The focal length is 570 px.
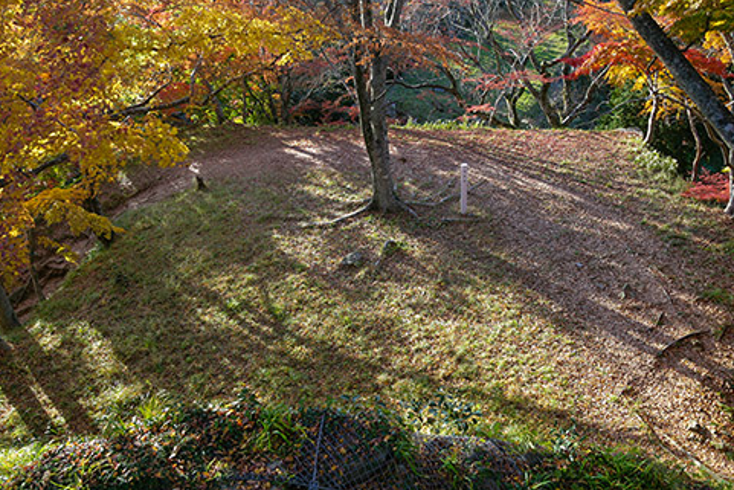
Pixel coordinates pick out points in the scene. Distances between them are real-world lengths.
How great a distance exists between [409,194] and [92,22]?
650 centimetres

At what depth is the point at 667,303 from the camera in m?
8.02

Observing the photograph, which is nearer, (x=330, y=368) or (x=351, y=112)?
(x=330, y=368)

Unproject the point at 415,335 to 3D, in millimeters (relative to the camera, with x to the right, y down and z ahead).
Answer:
(678, 1245, 7731)

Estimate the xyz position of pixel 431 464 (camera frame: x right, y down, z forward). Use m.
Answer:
(0.52, 1.77, 4.47)

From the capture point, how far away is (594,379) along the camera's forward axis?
6.72 m

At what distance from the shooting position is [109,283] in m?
10.4

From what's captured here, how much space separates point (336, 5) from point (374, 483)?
7101 millimetres

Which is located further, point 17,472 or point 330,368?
point 330,368

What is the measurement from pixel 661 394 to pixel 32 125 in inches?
301

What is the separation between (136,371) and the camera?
7.87 meters

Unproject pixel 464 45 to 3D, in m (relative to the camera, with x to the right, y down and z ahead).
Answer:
(3.69, -7.47, 21.52)

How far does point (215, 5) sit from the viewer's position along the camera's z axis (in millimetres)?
8023

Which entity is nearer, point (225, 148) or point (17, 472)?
point (17, 472)

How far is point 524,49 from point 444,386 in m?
14.5

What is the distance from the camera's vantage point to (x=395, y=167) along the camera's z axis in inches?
505

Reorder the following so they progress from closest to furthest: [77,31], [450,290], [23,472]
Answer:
[23,472] → [77,31] → [450,290]

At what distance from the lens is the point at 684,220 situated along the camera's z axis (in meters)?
10.2

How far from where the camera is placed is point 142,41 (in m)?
7.47

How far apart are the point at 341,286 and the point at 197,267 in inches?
114

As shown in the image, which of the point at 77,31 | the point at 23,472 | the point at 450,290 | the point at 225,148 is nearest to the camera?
the point at 23,472

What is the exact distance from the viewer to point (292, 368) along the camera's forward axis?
7.33 m

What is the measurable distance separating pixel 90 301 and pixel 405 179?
21.3ft
